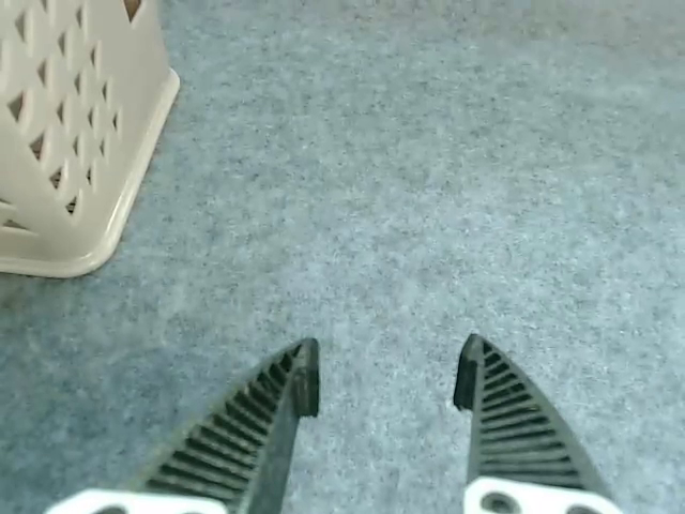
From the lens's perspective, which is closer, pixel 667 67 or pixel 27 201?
pixel 27 201

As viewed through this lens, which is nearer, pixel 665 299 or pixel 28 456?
pixel 28 456

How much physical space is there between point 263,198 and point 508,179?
0.429ft

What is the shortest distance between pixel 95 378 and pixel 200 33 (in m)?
0.225

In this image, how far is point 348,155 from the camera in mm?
260

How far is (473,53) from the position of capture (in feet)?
1.065

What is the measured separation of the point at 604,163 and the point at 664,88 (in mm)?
101

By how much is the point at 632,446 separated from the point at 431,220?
12.7cm

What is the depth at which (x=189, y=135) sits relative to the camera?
0.843 ft

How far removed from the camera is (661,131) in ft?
0.971

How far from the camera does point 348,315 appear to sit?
207mm

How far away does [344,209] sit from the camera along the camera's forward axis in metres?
0.239

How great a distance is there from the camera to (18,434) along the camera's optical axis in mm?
169

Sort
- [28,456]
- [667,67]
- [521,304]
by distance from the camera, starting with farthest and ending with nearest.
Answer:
1. [667,67]
2. [521,304]
3. [28,456]

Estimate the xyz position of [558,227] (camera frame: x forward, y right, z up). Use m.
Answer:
(0.245, 0.103, 0.015)

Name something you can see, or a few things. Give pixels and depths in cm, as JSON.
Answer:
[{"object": "basket", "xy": [76, 140], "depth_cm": 18.2}, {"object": "grey carpet", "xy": [428, 161], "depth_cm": 26.3}]

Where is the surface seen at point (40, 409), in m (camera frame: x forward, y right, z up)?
(0.174, -0.113, -0.055)

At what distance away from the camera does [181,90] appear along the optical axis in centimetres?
27.6
